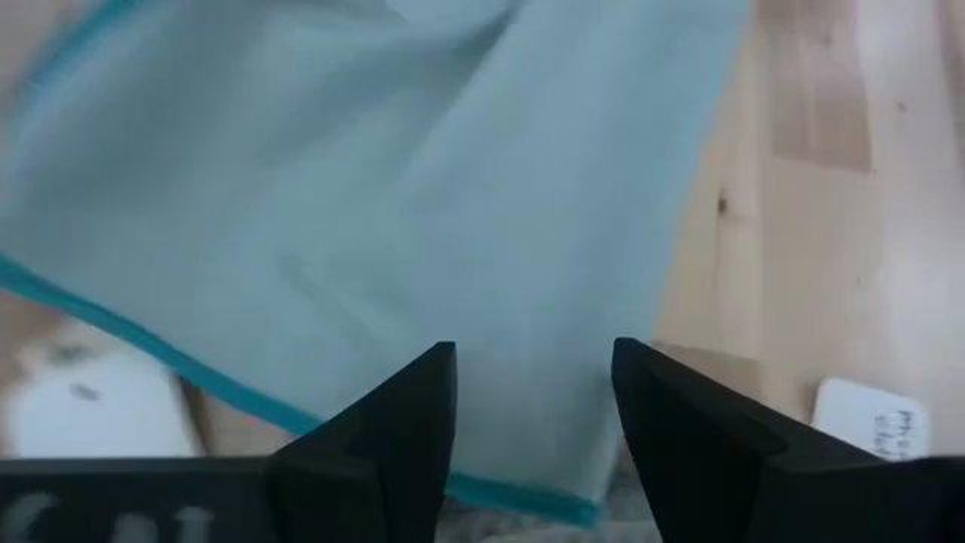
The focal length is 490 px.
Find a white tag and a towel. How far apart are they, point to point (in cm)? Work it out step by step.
White tag: at (876, 420), depth ≈ 14.1 cm
Towel: at (329, 183), depth ≈ 14.2 cm
Gap across the image ≈ 17.4 cm
Depth gap = 14.2 − 14.1 = 0.1 cm
Total distance = √(gap across the image² + depth gap²) = √(17.4² + 0.1²) = 17.4 cm
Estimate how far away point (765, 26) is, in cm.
18.8
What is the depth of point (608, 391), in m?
0.131
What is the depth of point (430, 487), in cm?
8.0
